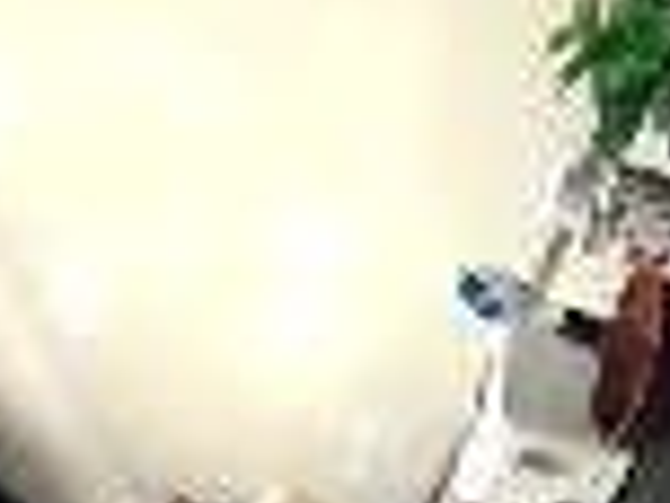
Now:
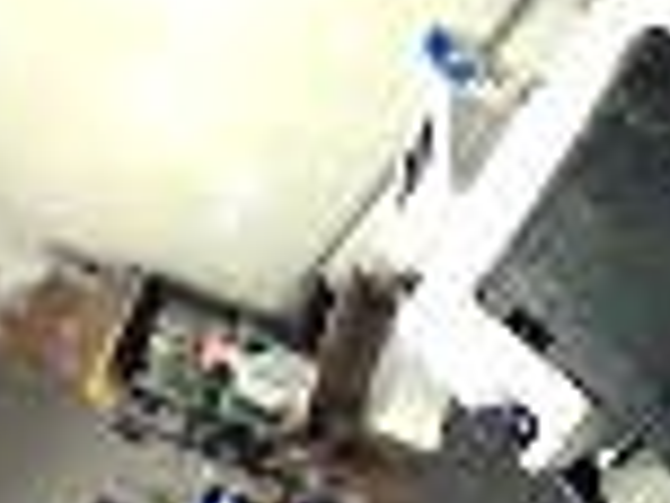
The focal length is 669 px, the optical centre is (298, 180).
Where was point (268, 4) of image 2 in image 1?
[338, 259]
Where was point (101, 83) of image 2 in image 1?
[200, 343]
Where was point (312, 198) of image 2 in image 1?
[416, 440]
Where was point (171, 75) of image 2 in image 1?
[262, 331]
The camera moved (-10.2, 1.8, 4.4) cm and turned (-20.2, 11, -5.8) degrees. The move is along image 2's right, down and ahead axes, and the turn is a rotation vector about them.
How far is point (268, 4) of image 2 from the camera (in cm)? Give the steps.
In image 1: (338, 259)
Lens distortion: small
Corrected for the turn = (338, 259) rotated by (20.2, -11, 5.8) degrees = (211, 16)
Shift in x = 211 - 268 = -57 px
Pixels from centre = 211 - 298 = -87 px
Depth = (focal length * move right - pixels from centre * move ahead) / shift = (669 * (-10.2) - (-87) * 4.4) / (-57) = (-6823.8 - (-382.8)) / (-57) = -6441 / (-57) = 113.0 cm
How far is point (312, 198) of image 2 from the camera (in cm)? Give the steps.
In image 1: (416, 440)
Lens distortion: too large to triangulate
Depth by eye ≈ 165.0 cm
